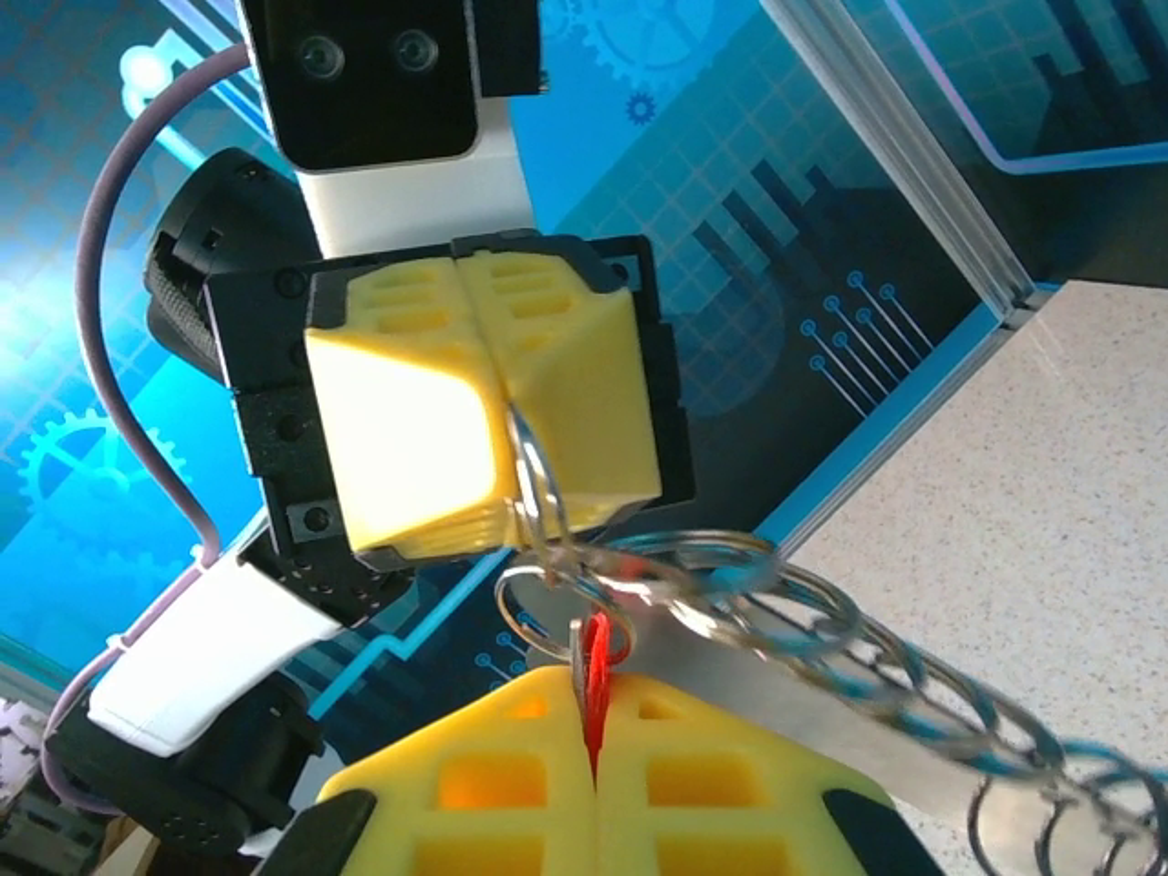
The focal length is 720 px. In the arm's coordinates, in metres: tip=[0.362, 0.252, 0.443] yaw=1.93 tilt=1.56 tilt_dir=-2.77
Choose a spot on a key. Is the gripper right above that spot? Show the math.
Key: at (595, 679)
Where the gripper would land: below the image
Gap right in the image ≈ 0.006 m
Gap up in the image ≈ -0.004 m
Image right, in the arm's axes = (cos(yaw), sin(yaw)) = (cos(1.93), sin(1.93)) = (-0.352, 0.936)
Image up, in the arm's axes = (-sin(yaw), cos(yaw)) = (-0.936, -0.352)
Move = gap right × image right + gap up × image up = 0.006 × (-0.352, 0.936) + (-0.004) × (-0.936, -0.352) = (0.002, 0.007) m
New position = tip + move = (0.362, 0.252) + (0.002, 0.007) = (0.364, 0.259) m
Length of the move = √(0.002² + 0.007²) = 0.007 m
Lined up (within 0.02 m)? 0.007 < 0.02, so yes
